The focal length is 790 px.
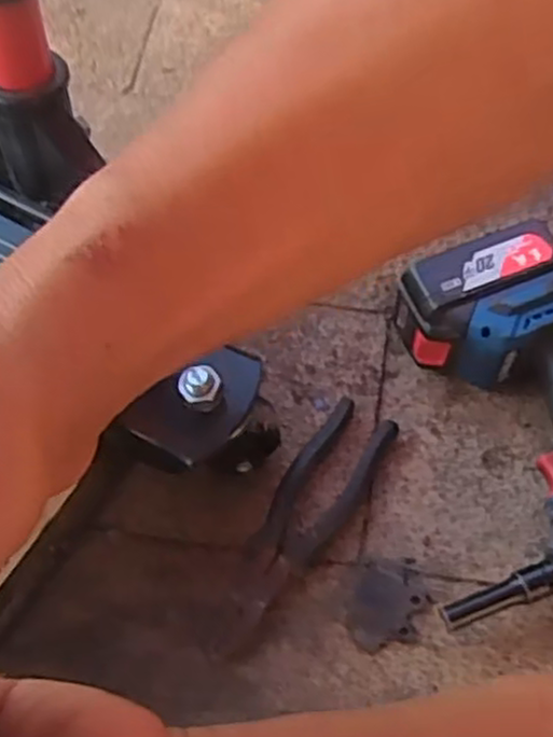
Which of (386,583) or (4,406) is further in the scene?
(386,583)

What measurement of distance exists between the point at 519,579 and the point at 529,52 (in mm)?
350

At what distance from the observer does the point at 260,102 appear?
0.184 m

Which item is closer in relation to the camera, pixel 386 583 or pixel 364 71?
pixel 364 71

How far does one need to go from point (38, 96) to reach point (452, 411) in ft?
1.084

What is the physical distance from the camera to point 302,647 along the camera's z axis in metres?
0.483

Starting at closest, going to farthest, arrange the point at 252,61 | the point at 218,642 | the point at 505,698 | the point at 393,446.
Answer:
1. the point at 252,61
2. the point at 505,698
3. the point at 218,642
4. the point at 393,446

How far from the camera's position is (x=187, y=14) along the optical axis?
77.6 cm

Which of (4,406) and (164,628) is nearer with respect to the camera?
(4,406)

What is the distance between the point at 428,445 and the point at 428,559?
0.083 meters

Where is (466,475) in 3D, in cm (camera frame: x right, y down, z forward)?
(13.1, 7.4, 54.1)

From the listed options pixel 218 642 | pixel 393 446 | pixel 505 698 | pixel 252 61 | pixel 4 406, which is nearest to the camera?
pixel 4 406

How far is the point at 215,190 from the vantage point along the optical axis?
0.181m

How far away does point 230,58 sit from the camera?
0.192m

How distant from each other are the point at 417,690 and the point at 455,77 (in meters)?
0.387

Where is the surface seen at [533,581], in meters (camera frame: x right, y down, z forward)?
(0.154, 0.127, 0.463)

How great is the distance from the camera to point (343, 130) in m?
0.185

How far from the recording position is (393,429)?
54.7cm

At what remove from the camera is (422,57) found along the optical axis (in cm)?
18.3

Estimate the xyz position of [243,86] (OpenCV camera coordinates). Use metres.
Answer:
(-0.007, -0.062, 0.187)

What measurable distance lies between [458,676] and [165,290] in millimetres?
380

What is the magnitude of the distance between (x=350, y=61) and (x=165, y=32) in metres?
0.639

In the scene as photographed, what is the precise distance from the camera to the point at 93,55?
2.442 feet
